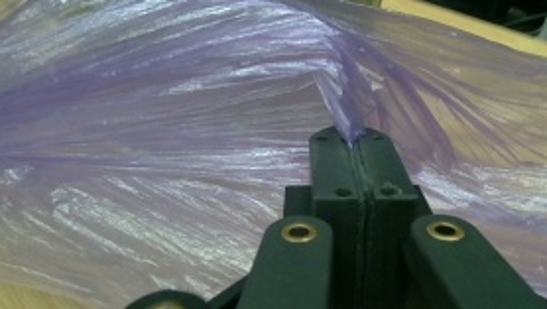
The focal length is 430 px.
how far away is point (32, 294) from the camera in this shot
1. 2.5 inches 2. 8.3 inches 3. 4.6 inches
2
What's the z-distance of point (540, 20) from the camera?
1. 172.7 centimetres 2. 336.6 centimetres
1
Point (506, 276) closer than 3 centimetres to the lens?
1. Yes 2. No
2
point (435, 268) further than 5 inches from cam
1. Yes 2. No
2
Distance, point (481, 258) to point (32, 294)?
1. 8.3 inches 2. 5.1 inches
1
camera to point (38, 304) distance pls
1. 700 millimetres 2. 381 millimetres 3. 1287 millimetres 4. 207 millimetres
4
